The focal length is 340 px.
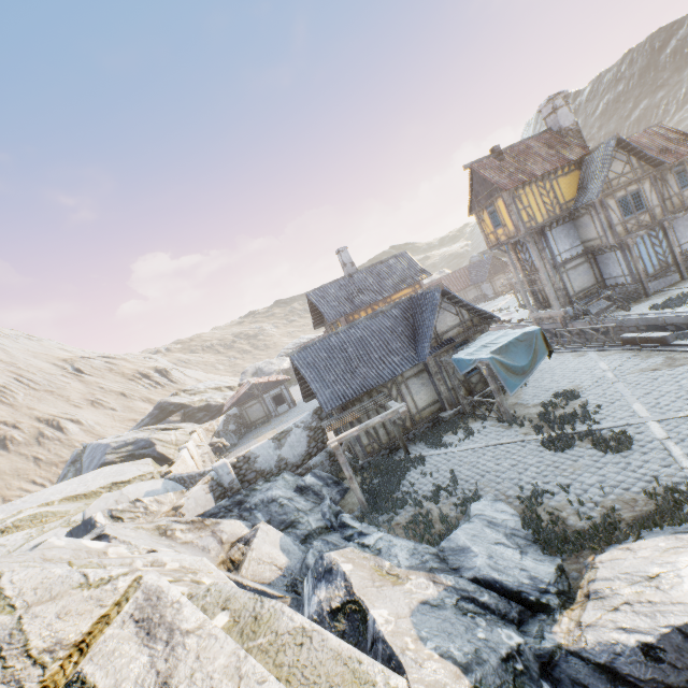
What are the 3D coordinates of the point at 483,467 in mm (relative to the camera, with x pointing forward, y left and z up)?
(12367, -5005, -4425)

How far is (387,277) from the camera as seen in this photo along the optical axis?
95.9ft

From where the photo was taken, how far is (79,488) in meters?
21.2

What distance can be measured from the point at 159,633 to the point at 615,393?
15.5m

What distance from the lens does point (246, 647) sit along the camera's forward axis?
4.78 metres

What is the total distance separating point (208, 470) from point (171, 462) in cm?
1236

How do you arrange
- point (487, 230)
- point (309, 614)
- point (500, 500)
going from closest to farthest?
point (309, 614) < point (500, 500) < point (487, 230)

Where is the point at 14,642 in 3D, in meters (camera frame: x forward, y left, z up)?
(3.55, 3.40, -3.08)

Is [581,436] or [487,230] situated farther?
[487,230]

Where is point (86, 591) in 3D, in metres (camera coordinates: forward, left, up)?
(4.15, 3.11, -2.99)

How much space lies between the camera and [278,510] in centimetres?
1277

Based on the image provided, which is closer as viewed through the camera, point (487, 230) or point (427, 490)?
point (427, 490)

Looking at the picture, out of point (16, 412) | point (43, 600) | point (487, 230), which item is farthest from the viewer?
point (16, 412)

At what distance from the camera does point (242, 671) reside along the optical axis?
3.84m

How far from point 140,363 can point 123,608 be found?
87.1 m

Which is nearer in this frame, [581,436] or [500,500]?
[500,500]

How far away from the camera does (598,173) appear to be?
2141 centimetres

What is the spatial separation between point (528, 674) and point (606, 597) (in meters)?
2.10

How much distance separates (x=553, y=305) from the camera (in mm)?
24328

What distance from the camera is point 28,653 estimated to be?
3.50m

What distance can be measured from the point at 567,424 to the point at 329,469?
427 inches

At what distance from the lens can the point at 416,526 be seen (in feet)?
35.9

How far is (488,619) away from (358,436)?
10074mm
